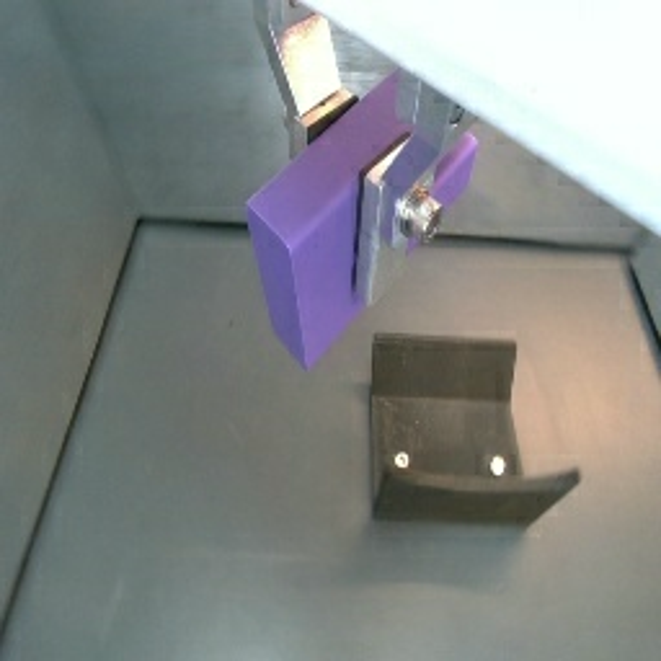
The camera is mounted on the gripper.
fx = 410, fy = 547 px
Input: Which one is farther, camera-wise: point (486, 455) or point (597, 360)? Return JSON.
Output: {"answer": "point (597, 360)"}
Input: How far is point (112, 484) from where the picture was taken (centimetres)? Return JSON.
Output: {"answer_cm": 31.6}
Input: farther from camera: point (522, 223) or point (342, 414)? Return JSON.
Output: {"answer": "point (522, 223)"}
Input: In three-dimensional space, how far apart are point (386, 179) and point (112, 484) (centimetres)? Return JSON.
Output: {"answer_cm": 29.7}
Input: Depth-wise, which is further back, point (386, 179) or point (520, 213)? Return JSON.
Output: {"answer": "point (520, 213)"}
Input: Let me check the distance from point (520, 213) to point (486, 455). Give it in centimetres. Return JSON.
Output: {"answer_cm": 21.2}
